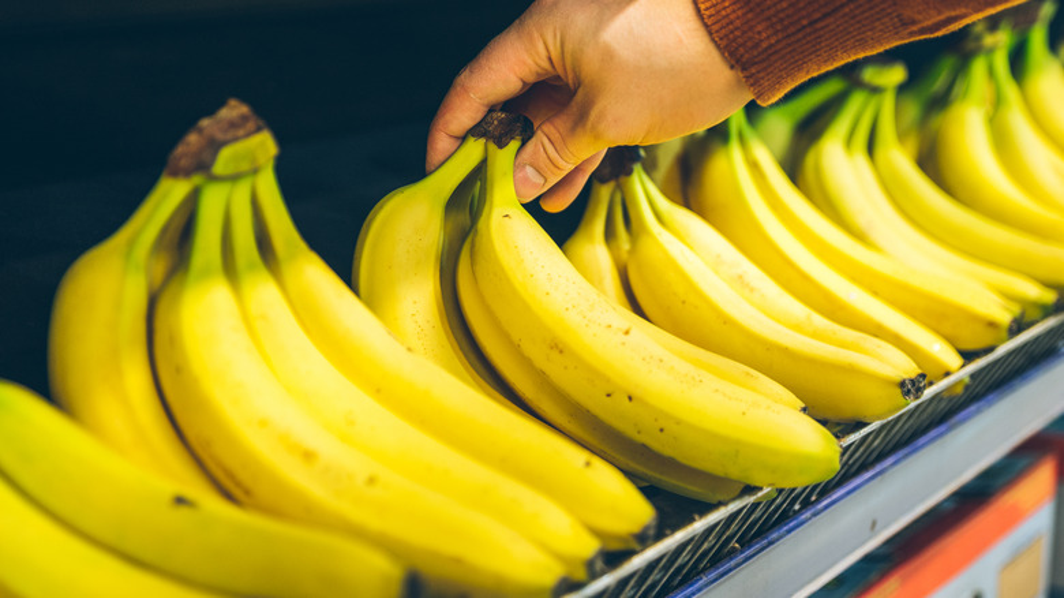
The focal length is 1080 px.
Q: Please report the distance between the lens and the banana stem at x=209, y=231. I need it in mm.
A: 380
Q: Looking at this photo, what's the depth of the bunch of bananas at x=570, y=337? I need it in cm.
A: 39.9
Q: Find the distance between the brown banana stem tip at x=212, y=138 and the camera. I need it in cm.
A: 37.0
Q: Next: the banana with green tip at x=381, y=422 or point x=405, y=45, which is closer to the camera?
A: banana with green tip at x=381, y=422
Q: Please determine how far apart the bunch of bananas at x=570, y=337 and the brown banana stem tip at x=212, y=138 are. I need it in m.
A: 0.145
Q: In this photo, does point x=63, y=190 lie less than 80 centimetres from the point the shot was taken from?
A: Yes.
